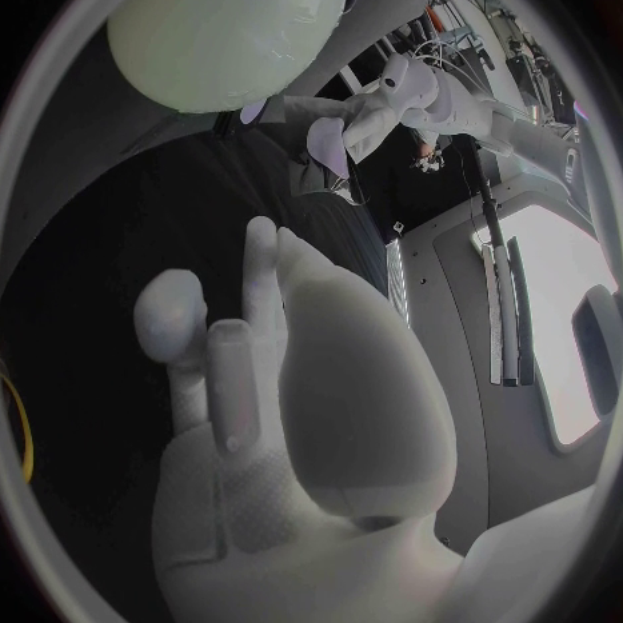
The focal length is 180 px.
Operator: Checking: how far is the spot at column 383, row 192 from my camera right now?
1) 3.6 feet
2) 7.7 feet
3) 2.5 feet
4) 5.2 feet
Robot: 2
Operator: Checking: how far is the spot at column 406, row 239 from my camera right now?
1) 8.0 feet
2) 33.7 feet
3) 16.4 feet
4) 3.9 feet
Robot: 1
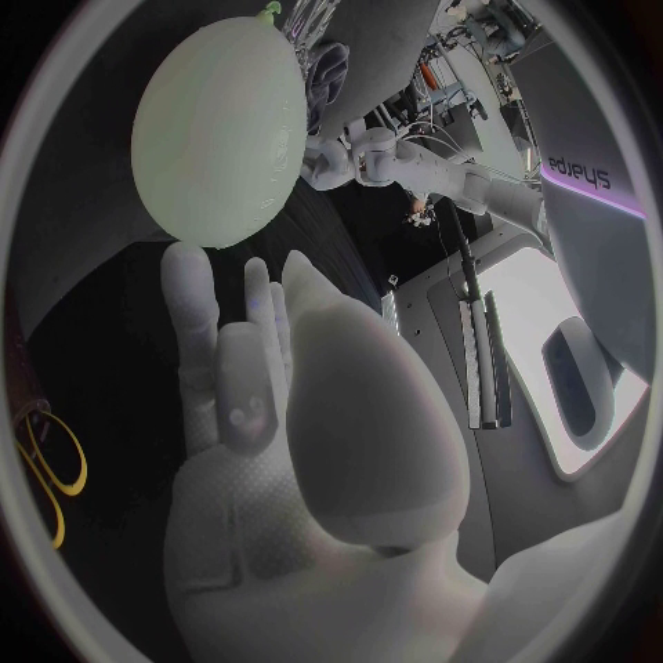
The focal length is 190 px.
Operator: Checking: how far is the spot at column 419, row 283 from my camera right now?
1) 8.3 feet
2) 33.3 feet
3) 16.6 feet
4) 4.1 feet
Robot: 1
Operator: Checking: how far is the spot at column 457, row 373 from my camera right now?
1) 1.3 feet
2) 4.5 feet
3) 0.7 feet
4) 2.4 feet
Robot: 2
